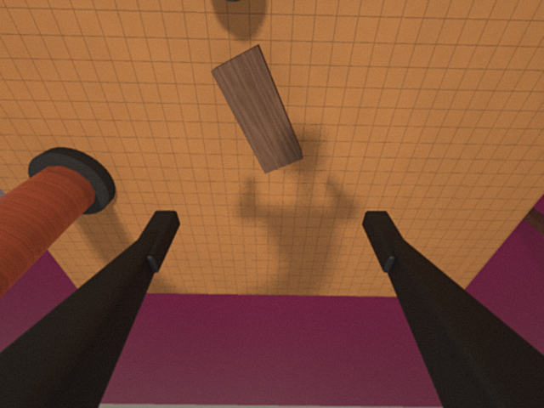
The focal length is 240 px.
So how far is the block located at (258, 109) from pixel (439, 113) in m? Digits only.
0.197
So how far is pixel (349, 157) from pixel (78, 220) in m? Digits only.
0.393
So how far is pixel (245, 159) from pixel (52, 12) in m? Digits only.
0.214
